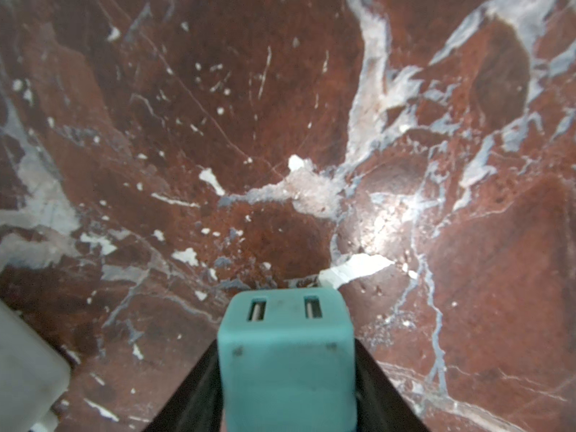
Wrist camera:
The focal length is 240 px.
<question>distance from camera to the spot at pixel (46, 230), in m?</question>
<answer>0.088 m</answer>
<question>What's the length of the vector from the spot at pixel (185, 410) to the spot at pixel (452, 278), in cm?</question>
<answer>9.6 cm</answer>
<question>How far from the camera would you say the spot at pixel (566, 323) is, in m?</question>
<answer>0.095 m</answer>
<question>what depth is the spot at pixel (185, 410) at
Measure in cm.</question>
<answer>6.2 cm</answer>
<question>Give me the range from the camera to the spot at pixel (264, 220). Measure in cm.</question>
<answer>8.6 cm</answer>
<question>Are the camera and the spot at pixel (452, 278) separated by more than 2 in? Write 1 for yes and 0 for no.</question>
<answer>1</answer>
